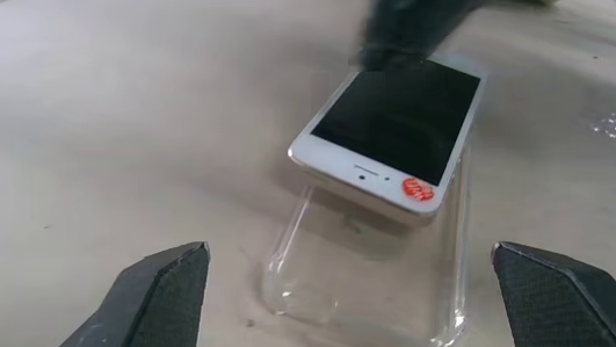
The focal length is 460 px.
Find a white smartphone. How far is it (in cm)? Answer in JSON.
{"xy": [384, 143], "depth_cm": 16.7}
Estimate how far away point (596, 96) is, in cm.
24.9
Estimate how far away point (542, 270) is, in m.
0.081
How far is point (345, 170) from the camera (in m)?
0.154
